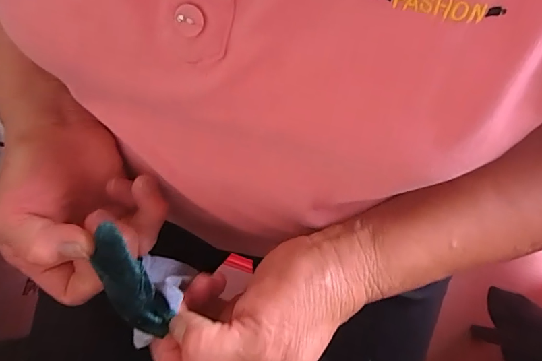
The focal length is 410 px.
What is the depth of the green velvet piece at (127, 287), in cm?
22.2
